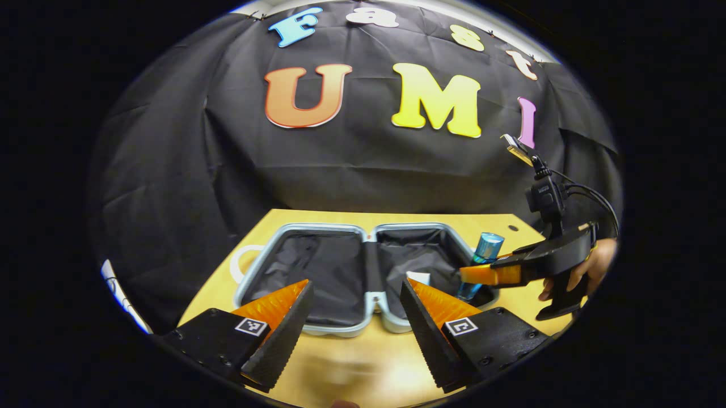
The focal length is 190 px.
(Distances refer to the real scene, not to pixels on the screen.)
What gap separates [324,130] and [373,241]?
0.424 meters

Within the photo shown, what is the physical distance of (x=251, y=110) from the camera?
0.473 m

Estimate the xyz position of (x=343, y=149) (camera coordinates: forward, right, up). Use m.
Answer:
(0.558, -0.057, 0.215)

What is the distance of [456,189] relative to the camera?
61.5cm

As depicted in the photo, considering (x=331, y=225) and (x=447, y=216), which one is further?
(x=447, y=216)

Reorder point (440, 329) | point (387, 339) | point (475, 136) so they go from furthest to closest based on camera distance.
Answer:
1. point (475, 136)
2. point (387, 339)
3. point (440, 329)

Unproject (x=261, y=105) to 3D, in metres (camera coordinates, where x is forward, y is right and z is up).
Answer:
(0.475, -0.355, 0.415)

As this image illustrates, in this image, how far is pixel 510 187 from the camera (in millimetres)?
608

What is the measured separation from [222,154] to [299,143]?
1.097 feet

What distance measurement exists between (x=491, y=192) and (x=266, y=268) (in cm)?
82.1

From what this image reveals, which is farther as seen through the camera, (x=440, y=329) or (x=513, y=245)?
(x=513, y=245)

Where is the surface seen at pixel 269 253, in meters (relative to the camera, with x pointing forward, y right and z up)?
(0.324, -0.188, -0.105)

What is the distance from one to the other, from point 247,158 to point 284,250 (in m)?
0.435

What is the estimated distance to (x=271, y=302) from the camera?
0.092 m

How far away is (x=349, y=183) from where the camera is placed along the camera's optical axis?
0.608 meters

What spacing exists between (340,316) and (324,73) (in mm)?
734

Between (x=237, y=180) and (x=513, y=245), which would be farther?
(x=237, y=180)

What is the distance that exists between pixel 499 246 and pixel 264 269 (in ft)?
1.317

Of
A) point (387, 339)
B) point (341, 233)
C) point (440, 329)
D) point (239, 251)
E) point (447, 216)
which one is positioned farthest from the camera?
point (447, 216)

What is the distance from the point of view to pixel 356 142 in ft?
1.803

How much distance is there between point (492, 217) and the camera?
2.121ft

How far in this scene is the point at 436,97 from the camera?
1.510 feet

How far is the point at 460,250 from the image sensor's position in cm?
37.2
